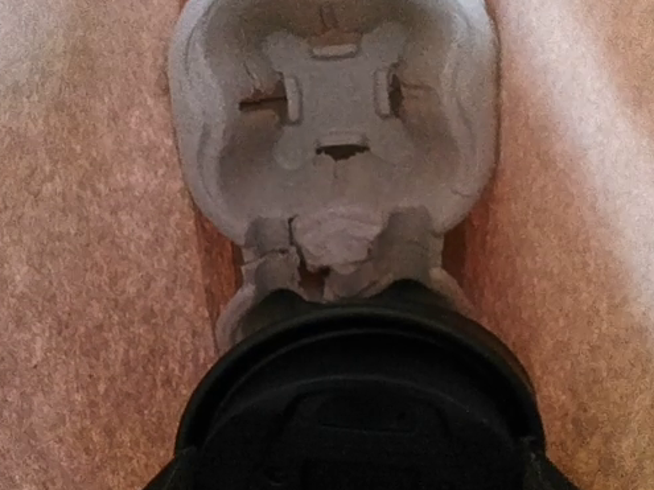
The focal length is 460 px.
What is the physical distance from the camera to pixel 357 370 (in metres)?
0.077

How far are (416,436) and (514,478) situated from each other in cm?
2.3

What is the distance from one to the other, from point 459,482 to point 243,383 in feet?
0.149

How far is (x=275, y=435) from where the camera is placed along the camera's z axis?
0.252ft

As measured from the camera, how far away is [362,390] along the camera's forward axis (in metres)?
0.076

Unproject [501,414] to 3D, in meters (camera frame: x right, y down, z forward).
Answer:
(0.033, 0.033, 0.080)

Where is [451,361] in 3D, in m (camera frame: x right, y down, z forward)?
(0.024, 0.022, 0.083)

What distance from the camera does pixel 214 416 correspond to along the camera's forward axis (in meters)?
0.088

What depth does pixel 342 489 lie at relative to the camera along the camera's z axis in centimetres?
7.6

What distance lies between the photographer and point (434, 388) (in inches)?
2.94

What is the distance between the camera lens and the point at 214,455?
0.256ft

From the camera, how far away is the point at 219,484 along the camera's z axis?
82 millimetres

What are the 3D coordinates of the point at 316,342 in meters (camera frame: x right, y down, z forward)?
(-0.002, 0.019, 0.087)

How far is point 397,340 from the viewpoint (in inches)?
3.36
